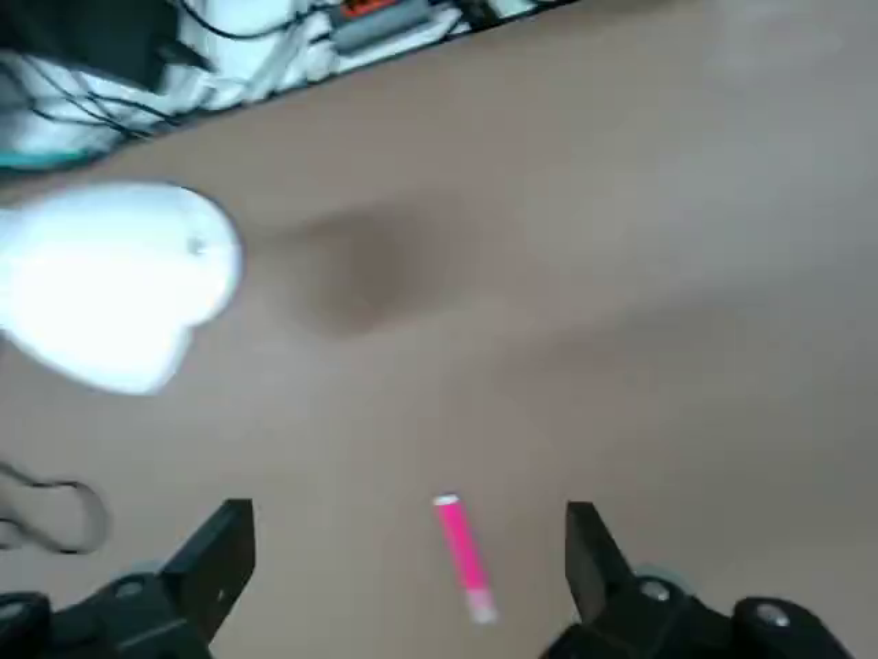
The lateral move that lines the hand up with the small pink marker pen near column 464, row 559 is 1.0 in right.
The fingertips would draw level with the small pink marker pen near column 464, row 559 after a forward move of 13.8 in.
